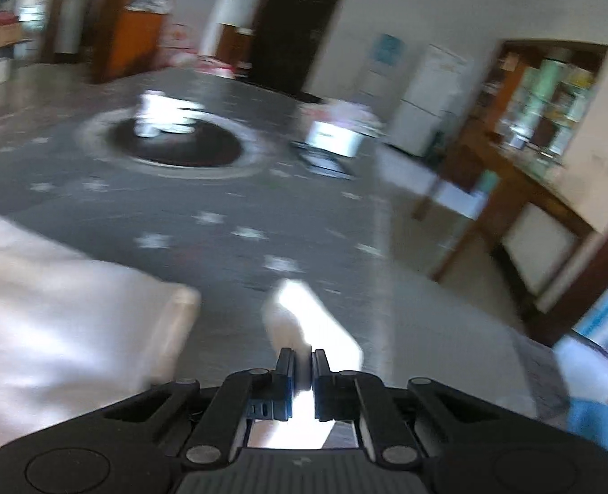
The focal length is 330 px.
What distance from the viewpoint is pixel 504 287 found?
208.0cm

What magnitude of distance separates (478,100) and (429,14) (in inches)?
51.21

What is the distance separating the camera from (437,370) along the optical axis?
1240 millimetres

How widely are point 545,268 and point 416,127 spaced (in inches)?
98.48

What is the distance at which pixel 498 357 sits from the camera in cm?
143.8

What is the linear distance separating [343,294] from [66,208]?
0.300 metres

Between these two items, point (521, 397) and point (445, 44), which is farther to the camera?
point (445, 44)

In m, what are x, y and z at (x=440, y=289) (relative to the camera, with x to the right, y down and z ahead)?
(0.759, 0.227, 1.740)

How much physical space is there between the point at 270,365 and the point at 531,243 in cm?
241.3

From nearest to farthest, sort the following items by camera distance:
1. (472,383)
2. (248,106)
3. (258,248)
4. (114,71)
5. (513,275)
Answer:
1. (258,248)
2. (248,106)
3. (472,383)
4. (513,275)
5. (114,71)

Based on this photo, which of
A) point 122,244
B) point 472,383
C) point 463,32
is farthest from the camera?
point 463,32

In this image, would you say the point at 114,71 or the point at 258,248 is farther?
the point at 114,71

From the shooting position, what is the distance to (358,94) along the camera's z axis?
3994mm

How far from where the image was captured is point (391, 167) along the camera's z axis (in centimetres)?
321.4

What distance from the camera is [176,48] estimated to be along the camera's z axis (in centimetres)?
306.6

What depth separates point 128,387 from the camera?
17.3 centimetres

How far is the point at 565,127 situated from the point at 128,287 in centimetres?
316.1

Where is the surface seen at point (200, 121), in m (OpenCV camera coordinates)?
(-0.197, -0.244, 0.587)

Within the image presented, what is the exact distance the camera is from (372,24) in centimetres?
349.9

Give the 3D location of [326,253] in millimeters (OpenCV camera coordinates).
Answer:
(24, 7, 368)

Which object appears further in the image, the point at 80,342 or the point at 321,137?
the point at 321,137

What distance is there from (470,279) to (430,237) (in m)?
0.421

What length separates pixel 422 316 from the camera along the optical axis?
1.494 m
